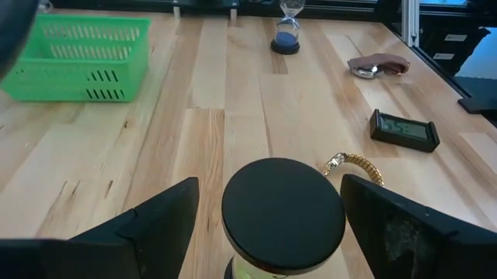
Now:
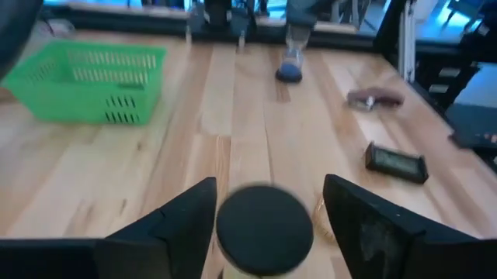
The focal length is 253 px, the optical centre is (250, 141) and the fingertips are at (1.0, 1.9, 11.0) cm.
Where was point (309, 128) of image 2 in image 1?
[309, 98]
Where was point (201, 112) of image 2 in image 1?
[192, 87]
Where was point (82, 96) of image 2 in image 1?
[58, 70]
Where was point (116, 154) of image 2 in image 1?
[100, 133]
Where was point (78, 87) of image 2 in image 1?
[54, 63]
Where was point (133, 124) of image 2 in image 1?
[118, 100]
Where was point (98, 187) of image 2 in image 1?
[81, 168]
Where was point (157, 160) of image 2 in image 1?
[145, 138]
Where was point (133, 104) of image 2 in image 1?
[116, 78]
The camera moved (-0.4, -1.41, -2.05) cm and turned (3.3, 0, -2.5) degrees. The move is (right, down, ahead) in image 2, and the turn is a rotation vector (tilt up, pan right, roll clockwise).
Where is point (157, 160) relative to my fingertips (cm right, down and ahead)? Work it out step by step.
Match in image 1: (145, 138)
Lens distortion: small
With the camera's turn undone = (145, 138) rotated by (-3.3, 0, 2.5) degrees = (145, 148)
Shift in x = 145 − 157 = -12 px
Pixels from centre = 145 − 250 = -105 px
Depth = (focal length × move right − pixels from centre × move ahead) / shift = (253 × (-0.4) − (-105) × (-2.05)) / (-12) = (-101.2 − 215.25) / (-12) = -316.45 / (-12) = 26.4 cm
Right of the camera = (x − centre x) × depth / focal length = (157 − 250) × 26.4 / 253 = -9.7 cm
Down from the camera = (y − centre y) × depth / focal length = (160 − 141) × 26.4 / 253 = 2.0 cm
Offset = (right, down, depth) − fingertips = (-9.7, 2.0, 26.4) − (1.0, 1.9, 11.0) = (-10.7, 0.1, 15.4) cm
Between the fingers? no
